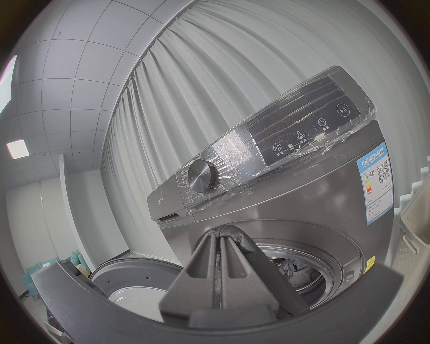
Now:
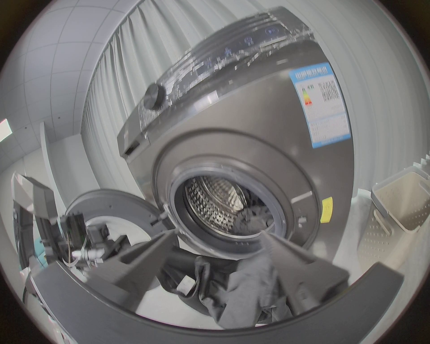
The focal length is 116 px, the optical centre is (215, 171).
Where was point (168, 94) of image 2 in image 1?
[222, 178]
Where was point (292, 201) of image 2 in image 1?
[343, 266]
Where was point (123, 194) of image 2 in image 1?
[161, 264]
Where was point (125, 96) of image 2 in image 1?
[146, 142]
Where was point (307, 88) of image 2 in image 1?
[369, 175]
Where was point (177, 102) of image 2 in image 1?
[234, 189]
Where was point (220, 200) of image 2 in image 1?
hidden
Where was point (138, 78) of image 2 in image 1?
[159, 126]
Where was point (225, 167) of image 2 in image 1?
[286, 250]
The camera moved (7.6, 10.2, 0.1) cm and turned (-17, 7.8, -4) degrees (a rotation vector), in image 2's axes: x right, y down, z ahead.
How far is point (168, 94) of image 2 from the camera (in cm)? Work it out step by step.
Same point in image 1: (222, 178)
Lens distortion: too large to triangulate
Estimated depth ≈ 19.0 cm
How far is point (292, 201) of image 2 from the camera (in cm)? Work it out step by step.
Same point in image 1: (343, 266)
Lens distortion: too large to triangulate
Estimated depth ≈ 18.8 cm
